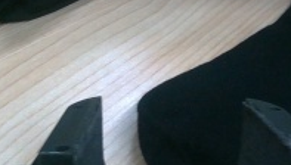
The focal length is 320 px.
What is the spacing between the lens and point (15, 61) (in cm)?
17.3

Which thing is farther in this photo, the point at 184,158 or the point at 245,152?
the point at 184,158

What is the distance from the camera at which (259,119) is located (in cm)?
9.0

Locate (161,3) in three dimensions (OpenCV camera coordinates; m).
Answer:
(0.011, -0.054, 0.227)

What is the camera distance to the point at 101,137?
95mm

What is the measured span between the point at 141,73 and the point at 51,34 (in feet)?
0.190

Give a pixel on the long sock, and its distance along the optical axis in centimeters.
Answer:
(273, 84), 18.8 centimeters

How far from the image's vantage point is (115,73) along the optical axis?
7.04 inches

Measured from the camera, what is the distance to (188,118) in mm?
159

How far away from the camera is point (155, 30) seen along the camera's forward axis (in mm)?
207

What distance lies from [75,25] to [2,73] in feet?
0.177

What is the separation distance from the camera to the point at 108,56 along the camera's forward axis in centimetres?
18.6

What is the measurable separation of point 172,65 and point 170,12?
0.164ft

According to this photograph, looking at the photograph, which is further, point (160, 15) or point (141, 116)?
point (160, 15)

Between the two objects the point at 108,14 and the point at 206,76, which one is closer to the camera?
the point at 206,76

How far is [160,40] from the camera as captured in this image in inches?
7.95

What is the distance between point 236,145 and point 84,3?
132 mm

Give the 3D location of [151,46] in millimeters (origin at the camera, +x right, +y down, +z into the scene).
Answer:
(4, -21, 197)
